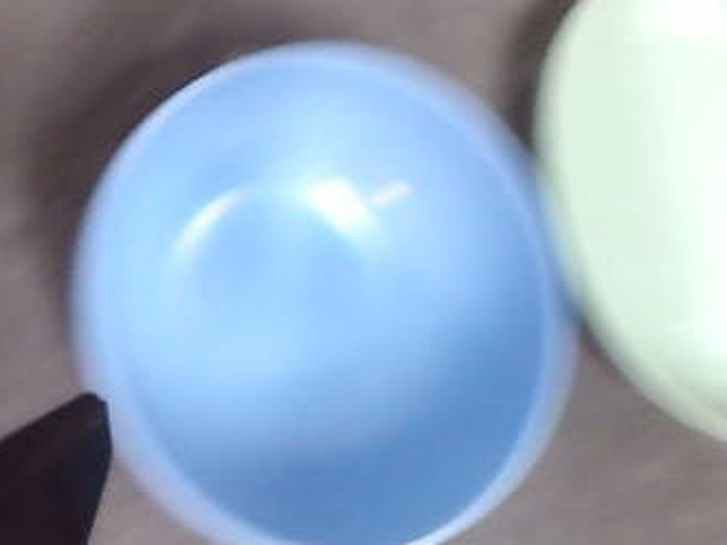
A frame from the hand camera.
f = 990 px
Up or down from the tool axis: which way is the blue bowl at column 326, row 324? Go down.
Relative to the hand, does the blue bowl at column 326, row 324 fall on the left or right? Looks like left.
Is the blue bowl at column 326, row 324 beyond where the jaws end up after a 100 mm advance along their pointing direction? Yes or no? yes
